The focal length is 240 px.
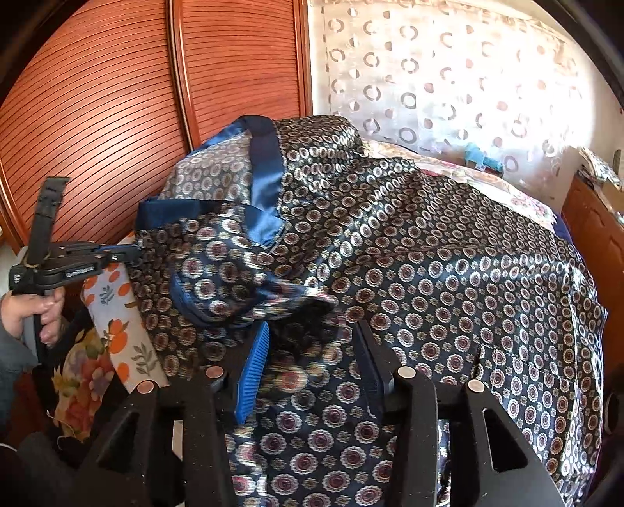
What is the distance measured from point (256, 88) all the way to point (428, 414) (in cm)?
116.5

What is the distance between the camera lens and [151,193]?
2.273 ft

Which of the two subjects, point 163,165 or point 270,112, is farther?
point 270,112

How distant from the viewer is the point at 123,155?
534 mm

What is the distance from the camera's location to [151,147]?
0.61 meters

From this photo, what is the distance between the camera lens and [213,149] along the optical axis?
13.09 inches

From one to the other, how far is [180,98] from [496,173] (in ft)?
6.26

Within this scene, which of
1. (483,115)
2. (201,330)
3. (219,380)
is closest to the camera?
(219,380)

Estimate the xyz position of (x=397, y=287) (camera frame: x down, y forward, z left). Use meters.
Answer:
(0.020, 0.220, -0.079)

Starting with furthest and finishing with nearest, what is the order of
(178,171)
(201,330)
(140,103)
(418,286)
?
(140,103), (178,171), (418,286), (201,330)

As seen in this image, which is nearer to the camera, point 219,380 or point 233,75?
point 219,380

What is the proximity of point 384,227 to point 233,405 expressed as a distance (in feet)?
0.84

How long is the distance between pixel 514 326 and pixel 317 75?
2.37m

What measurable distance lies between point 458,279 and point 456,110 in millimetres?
1885

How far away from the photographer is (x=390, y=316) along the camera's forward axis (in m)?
0.20

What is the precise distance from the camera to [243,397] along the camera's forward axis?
2.82 inches

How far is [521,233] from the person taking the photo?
25.5 cm

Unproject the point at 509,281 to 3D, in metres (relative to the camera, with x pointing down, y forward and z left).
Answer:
(0.019, 0.216, -0.229)

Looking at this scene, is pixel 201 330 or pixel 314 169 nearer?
pixel 201 330

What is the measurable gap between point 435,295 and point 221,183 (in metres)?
0.27

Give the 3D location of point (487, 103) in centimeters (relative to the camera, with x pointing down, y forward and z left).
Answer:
(-118.8, 115.0, -128.6)

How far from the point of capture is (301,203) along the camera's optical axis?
0.991 feet

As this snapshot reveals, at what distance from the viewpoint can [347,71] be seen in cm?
157.9
